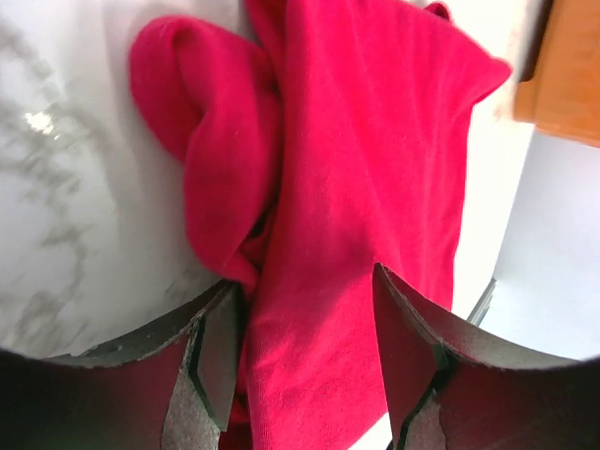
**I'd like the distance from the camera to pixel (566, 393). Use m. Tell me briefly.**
From where the picture was taken, pixel (566, 393) is about 0.040 m away.

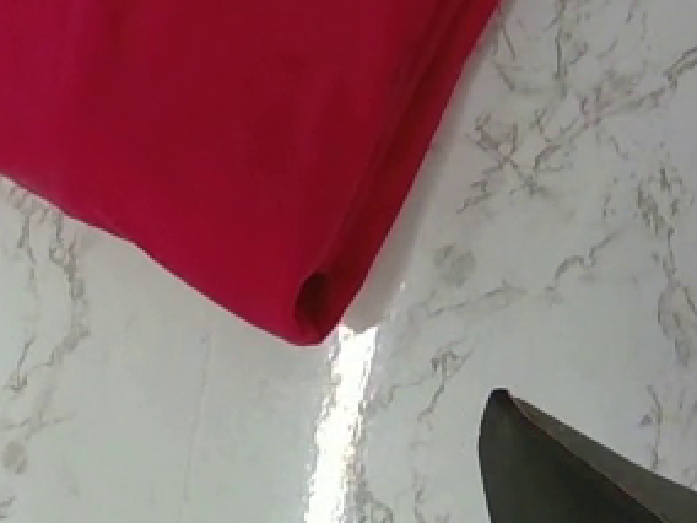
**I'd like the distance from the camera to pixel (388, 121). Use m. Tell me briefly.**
From where the picture was taken, pixel (388, 121) is about 0.284 m away.

